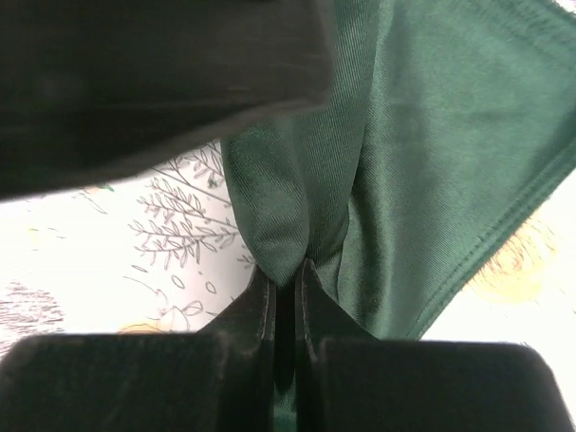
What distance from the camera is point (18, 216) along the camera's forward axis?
172 mm

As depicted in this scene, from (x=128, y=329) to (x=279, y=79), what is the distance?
0.154 m

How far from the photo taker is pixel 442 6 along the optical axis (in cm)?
12.9

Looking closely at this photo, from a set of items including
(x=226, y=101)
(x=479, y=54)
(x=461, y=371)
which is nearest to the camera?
(x=461, y=371)

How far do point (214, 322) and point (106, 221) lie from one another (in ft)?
0.347

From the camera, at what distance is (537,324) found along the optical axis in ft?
0.508

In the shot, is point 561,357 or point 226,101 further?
point 561,357

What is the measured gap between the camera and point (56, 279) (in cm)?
17.9

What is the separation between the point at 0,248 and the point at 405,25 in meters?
0.203

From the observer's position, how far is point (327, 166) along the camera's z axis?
0.139 metres

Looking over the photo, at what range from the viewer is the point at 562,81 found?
129 mm

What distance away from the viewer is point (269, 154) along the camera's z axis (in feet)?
0.419

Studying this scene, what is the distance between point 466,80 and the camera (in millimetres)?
135

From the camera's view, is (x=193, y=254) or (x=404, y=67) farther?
(x=193, y=254)

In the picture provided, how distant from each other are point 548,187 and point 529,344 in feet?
0.227

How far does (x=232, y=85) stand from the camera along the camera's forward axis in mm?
68

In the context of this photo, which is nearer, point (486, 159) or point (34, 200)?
point (486, 159)

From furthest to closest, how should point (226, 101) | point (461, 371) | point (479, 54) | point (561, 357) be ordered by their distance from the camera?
point (561, 357) > point (479, 54) > point (226, 101) > point (461, 371)

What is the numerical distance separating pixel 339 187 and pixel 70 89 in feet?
0.350

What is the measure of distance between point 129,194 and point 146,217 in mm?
12

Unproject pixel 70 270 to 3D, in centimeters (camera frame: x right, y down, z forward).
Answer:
(-10.3, 2.6, 17.6)

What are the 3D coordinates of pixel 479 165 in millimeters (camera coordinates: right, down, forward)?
(73, -19, 141)

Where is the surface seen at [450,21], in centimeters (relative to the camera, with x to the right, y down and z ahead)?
(5.7, -6.9, 13.0)
